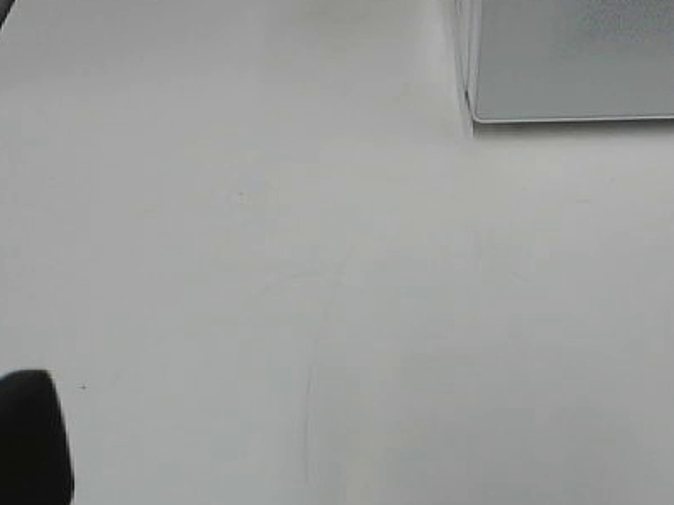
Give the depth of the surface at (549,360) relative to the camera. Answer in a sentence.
The depth at the surface at (549,360) is 42.0 centimetres.

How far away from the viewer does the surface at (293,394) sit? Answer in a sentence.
From the viewpoint of this photo, the surface at (293,394) is 42.1 centimetres away.

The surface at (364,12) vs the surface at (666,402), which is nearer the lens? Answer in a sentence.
Of the surface at (364,12) and the surface at (666,402), the shallower in depth is the surface at (666,402).

